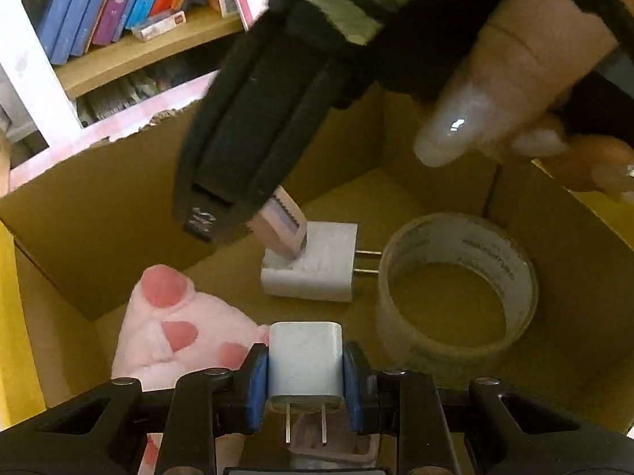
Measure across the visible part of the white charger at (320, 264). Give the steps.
Real size ≈ 4.5 cm
Endpoints: (318, 300), (324, 221)
Size in pixels = √((324 − 318)² + (300 − 221)²) = 79 px
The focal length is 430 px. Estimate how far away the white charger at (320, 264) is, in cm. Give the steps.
Depth = focal length × real size / size in pixels = 430 × 4.5 / 79 = 24.5 cm
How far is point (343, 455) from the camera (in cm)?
15.8
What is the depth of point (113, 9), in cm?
38.1
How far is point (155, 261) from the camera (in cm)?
24.8
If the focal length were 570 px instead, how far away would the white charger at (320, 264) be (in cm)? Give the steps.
Depth = focal length × real size / size in pixels = 570 × 4.5 / 79 = 32.5 cm
